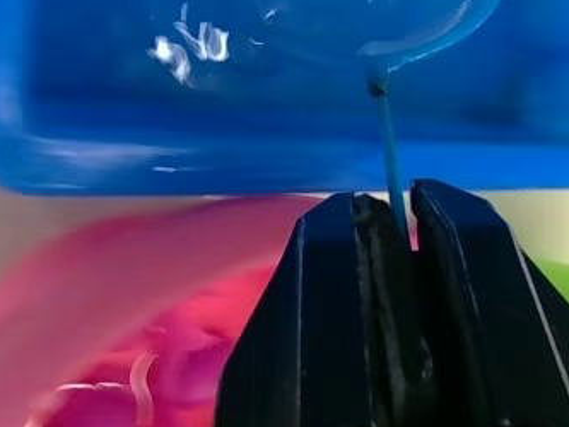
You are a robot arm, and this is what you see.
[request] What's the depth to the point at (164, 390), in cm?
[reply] 16.8cm
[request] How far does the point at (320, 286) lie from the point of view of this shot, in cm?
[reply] 6.7cm
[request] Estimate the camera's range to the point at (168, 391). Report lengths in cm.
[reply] 16.8cm
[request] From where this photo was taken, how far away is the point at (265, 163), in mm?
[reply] 114mm
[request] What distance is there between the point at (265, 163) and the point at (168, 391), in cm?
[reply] 7.9cm
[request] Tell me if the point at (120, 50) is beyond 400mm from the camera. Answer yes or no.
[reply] no
